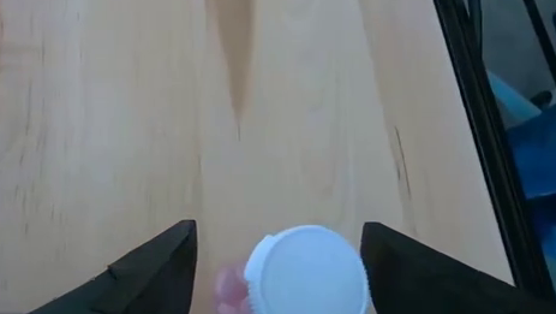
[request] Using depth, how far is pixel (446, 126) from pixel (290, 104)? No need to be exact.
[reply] roughly 3 inches
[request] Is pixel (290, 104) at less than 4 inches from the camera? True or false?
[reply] false
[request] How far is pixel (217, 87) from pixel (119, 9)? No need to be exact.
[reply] roughly 2 inches
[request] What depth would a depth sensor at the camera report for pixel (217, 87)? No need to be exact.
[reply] roughly 7 inches
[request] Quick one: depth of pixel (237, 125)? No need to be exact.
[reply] roughly 7 inches
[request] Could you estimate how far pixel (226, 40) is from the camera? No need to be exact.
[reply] roughly 7 inches
